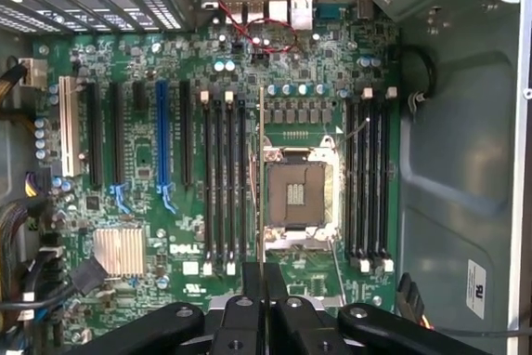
* **the heatsink near x=120, y=247 physical width:** 46 millimeters
* **the processor chip near x=295, y=183 camera depth:** 328 millimeters
